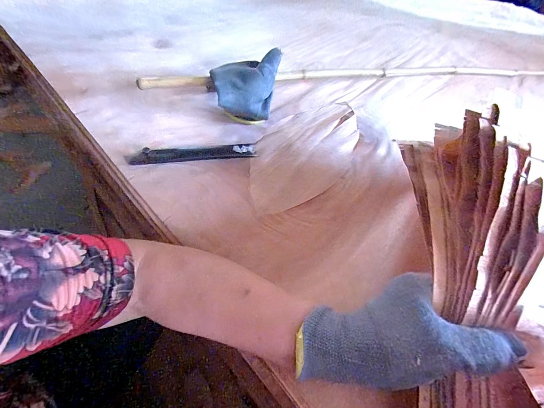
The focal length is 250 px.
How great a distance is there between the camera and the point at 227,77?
351 mm

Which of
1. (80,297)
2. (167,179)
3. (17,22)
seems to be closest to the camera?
(80,297)

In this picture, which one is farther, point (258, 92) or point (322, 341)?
point (258, 92)

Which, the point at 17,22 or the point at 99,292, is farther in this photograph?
the point at 17,22

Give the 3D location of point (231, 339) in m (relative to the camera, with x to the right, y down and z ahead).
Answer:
(-0.033, 0.111, 0.204)

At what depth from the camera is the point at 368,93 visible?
46.2 cm

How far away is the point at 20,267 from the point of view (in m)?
0.17

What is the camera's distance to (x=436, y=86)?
19.13 inches

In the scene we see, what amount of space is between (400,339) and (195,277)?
165 millimetres

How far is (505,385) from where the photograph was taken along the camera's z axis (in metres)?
0.15

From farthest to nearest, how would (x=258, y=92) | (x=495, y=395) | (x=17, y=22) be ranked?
(x=17, y=22) → (x=258, y=92) → (x=495, y=395)

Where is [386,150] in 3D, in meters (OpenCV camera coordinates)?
(0.162, -0.076, 0.354)

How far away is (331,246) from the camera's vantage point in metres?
0.29

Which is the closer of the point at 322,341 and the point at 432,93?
the point at 322,341

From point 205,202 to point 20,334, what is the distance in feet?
0.61

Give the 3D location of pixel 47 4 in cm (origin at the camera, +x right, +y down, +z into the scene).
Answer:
(-43.3, -38.4, 48.3)

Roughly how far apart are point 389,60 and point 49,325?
71.6 centimetres

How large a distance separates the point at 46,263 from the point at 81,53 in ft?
1.32

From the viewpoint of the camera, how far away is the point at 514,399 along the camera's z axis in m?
0.15

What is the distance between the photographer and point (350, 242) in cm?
28.7

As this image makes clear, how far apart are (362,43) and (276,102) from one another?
14.07 inches

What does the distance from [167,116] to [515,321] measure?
1.413 feet

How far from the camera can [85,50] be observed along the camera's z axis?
1.387ft
